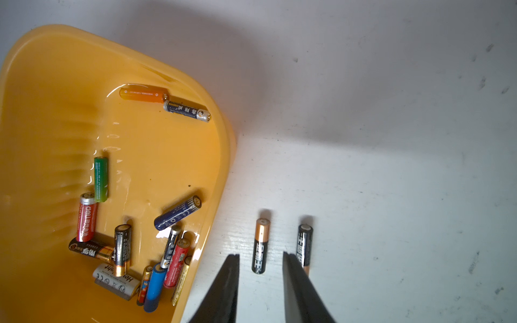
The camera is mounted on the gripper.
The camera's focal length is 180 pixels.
fingertip-nearest of the dark blue battery near 177,213, the red silver-capped battery near 87,217 ... the dark blue battery
sideways alignment to the black-and-copper battery near 261,245 ... right 0.1 inches
alignment offset from the gripper axis to the rounded plastic storage box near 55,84 ... left 6.2 inches, up 2.9 inches
the green cylindrical battery near 101,179 depth estimate ... 7.2 inches
range to the black-and-copper battery near 261,245 ... 6.7 inches
